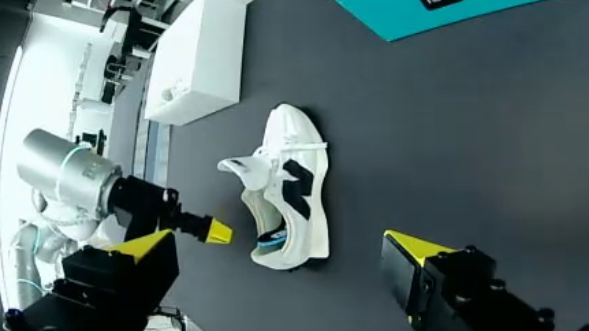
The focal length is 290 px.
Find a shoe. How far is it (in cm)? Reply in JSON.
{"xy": [289, 167], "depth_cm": 45.6}
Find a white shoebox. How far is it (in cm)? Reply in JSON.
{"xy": [197, 62], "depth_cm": 64.3}
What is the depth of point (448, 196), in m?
0.323
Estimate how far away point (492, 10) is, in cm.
29.1
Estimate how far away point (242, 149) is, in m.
0.679
